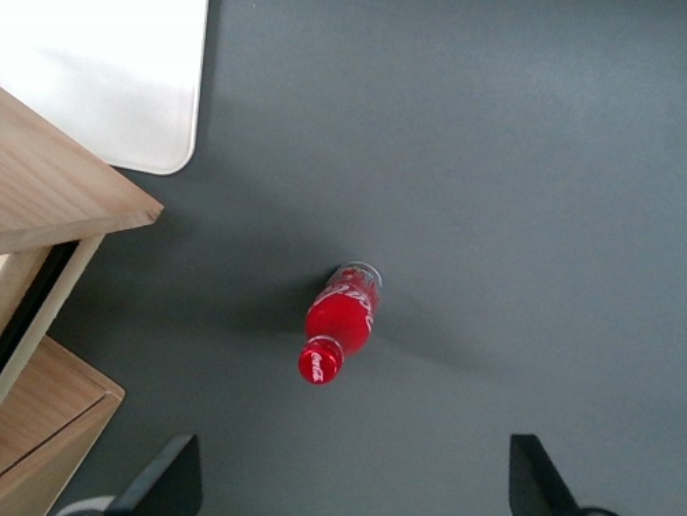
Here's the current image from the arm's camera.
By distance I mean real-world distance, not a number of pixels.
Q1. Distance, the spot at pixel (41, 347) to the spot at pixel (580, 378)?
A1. 57.0 centimeters

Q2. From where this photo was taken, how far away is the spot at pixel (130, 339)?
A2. 59.0 centimeters

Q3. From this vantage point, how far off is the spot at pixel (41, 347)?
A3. 58.6 centimeters

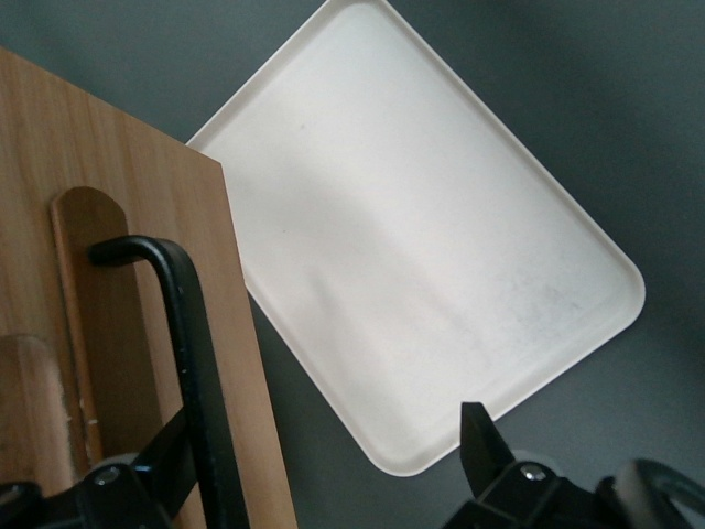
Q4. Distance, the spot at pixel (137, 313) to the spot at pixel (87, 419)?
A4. 4.0 centimeters

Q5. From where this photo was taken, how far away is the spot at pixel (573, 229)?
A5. 34.4 centimeters

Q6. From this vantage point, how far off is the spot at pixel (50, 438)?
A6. 11.8 centimeters

